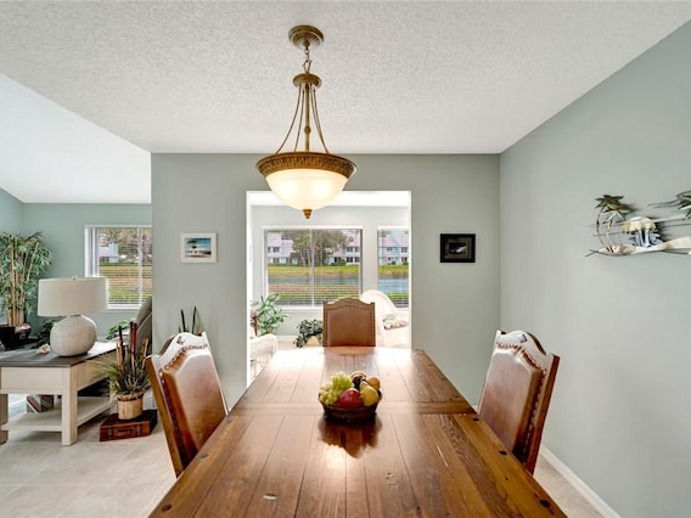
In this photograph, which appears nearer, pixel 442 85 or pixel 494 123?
pixel 442 85

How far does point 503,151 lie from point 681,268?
7.00 feet

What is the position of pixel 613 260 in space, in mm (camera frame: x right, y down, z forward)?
(1507, 10, 2075)

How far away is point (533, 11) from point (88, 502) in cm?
349

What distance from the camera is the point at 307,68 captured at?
1867 mm

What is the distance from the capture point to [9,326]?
5890 millimetres

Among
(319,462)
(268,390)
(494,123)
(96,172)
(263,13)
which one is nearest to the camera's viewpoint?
(319,462)

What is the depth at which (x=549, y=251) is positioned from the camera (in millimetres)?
2735

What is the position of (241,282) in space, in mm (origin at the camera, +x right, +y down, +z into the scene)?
(-1005, 229, 3586)

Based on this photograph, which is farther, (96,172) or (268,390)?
(96,172)

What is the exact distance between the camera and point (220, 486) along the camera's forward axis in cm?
107

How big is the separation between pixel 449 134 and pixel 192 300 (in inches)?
109

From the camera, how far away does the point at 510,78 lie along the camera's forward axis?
6.81 feet

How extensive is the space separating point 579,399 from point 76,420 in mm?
3739

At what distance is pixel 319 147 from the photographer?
130 inches

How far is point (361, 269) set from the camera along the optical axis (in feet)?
22.2

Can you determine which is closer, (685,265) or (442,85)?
(685,265)

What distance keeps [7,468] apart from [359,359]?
8.47 feet

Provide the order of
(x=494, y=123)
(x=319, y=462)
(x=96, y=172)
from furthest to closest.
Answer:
(x=96, y=172), (x=494, y=123), (x=319, y=462)

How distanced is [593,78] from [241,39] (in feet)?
6.26

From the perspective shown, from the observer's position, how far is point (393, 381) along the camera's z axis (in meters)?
2.04

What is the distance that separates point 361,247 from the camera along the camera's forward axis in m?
6.73

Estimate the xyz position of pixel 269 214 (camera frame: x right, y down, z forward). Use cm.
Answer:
(-137, -80, 666)
